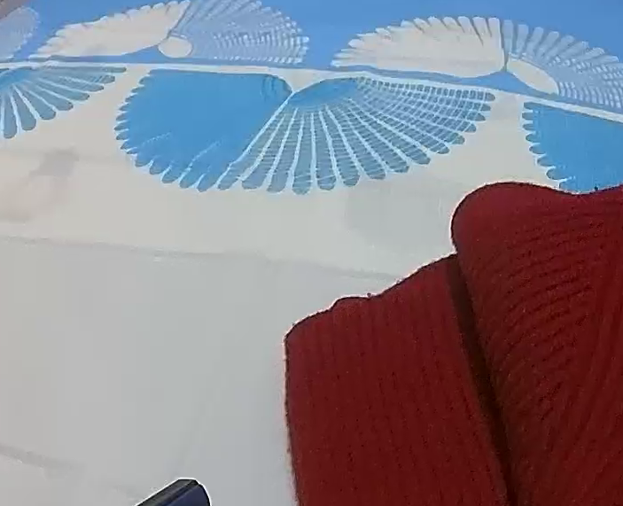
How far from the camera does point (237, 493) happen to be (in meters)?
0.247

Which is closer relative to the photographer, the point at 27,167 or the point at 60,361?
the point at 60,361

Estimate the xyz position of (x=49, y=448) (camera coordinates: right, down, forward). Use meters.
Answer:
(-0.119, 0.082, 0.267)

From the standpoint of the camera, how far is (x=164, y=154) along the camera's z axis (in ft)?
1.409

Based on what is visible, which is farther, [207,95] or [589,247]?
[207,95]

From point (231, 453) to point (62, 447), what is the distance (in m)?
0.079

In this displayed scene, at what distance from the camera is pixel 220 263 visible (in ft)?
1.138

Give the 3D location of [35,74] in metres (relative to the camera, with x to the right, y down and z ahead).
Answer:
(-0.254, -0.164, 0.548)

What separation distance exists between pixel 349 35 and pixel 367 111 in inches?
5.40

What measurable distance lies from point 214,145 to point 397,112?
5.04 inches

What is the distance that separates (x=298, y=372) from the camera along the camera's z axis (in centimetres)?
26.3

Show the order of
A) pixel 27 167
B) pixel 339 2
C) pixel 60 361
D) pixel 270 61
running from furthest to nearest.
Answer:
pixel 339 2 > pixel 270 61 > pixel 27 167 > pixel 60 361

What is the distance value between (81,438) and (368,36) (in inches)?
16.32

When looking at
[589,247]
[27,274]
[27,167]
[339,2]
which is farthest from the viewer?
[339,2]

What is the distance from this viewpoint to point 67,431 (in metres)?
0.274

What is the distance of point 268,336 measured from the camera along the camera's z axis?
307mm

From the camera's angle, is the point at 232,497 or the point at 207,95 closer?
the point at 232,497

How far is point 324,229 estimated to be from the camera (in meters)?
0.361

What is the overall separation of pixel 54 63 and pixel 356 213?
1.191 ft

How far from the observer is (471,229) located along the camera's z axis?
0.249 m

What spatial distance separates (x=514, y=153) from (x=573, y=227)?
193 mm

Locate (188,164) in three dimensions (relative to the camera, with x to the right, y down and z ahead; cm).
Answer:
(-8.0, -5.7, 41.8)

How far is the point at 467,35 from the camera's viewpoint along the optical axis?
0.554 meters
